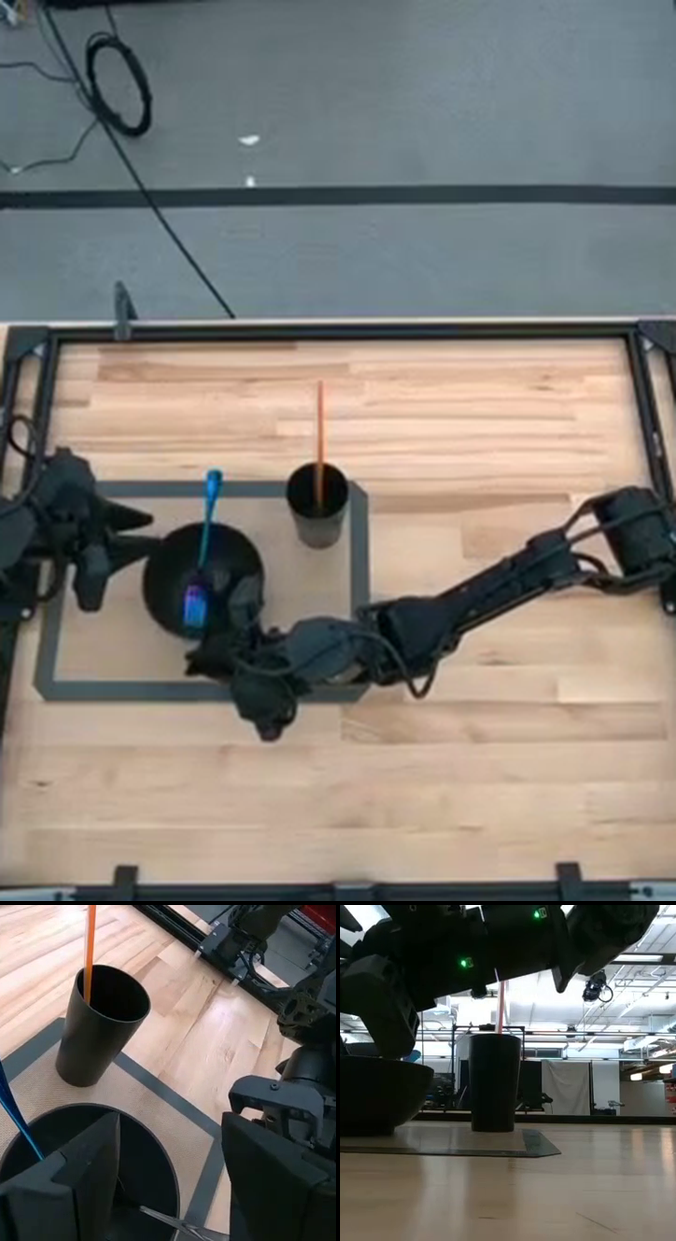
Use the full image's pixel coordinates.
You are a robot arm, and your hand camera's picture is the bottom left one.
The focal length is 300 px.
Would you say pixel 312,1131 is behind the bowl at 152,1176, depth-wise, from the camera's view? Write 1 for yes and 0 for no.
0
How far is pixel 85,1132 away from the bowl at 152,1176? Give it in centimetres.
21 centimetres
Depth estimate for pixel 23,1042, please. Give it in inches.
14 inches
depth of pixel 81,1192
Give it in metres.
0.06 metres
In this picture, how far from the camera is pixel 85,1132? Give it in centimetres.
9 centimetres
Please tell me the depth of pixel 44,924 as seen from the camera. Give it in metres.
0.50 metres
